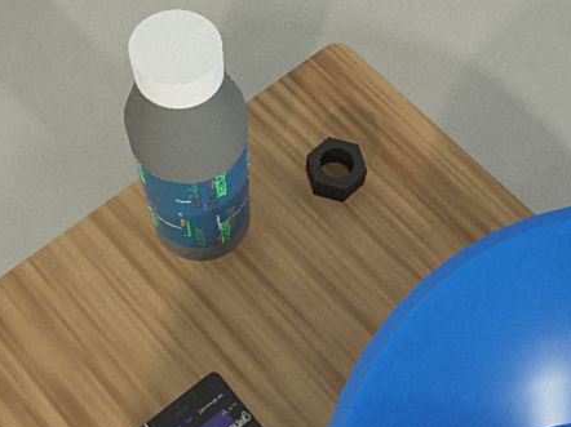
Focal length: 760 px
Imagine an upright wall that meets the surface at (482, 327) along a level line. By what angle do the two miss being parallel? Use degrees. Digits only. 37
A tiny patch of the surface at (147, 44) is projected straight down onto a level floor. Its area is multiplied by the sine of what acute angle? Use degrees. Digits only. 90
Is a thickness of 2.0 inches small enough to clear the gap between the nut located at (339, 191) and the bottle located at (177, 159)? No
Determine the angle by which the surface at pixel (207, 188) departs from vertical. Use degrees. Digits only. 0
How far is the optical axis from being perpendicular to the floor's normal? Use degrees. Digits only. 64
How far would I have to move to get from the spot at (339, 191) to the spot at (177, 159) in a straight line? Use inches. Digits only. 4.3
